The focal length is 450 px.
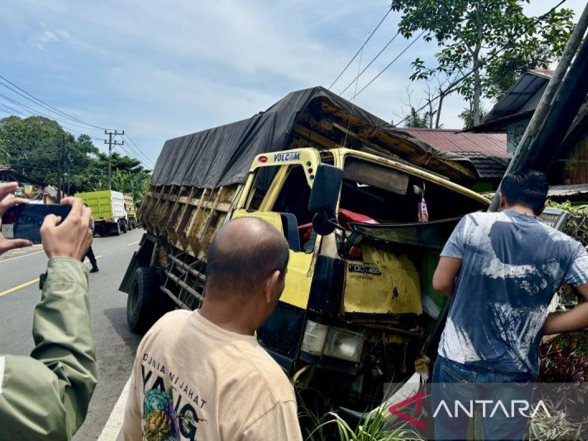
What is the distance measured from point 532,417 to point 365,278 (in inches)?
52.6

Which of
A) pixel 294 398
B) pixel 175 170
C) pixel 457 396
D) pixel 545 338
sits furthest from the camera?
pixel 175 170

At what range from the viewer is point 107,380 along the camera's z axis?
4853 millimetres

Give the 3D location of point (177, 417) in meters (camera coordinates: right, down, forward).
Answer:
(-0.32, 0.54, 1.23)

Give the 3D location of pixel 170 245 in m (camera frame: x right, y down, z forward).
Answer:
(-1.87, 0.37, 6.80)

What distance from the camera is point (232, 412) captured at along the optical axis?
3.66 ft

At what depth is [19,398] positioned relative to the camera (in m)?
0.92

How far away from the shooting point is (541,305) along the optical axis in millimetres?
2323

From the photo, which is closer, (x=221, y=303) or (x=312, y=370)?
(x=221, y=303)

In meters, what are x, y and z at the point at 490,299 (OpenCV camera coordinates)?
(1.00, 0.40, 2.33)

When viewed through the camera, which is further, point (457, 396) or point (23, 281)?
point (23, 281)

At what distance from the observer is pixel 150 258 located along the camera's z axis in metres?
7.85

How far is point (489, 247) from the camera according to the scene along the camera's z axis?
236 cm

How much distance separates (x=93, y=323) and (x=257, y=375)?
6.38 m

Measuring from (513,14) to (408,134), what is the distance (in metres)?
15.3

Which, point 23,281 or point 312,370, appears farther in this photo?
point 23,281

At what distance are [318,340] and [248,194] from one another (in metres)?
2.01

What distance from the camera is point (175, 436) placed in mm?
1242

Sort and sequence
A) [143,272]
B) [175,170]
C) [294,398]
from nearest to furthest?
1. [294,398]
2. [143,272]
3. [175,170]

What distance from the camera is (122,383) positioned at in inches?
188

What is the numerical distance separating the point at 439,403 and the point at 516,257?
0.90 metres

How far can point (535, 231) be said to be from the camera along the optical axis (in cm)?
235

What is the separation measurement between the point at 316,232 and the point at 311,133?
324cm
